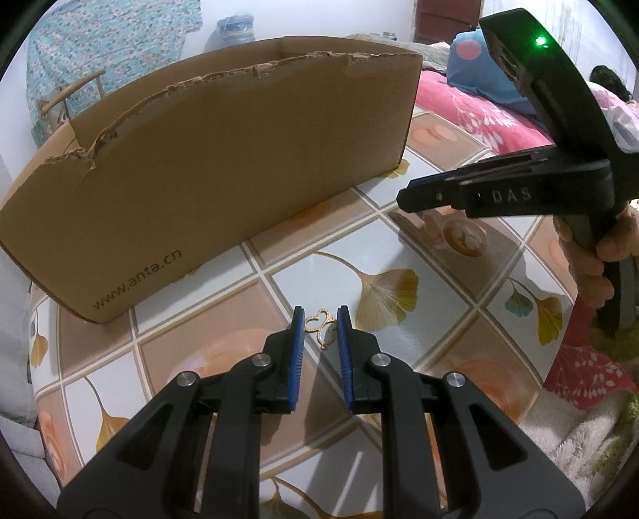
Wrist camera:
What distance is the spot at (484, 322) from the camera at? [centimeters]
12.6 centimetres
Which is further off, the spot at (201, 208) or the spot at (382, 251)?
the spot at (382, 251)
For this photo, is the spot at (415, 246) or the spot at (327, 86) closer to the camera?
the spot at (327, 86)
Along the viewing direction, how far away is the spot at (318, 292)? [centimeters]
14.2 centimetres
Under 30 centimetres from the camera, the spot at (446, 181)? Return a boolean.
true
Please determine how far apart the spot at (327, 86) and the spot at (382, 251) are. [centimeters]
10.9 centimetres
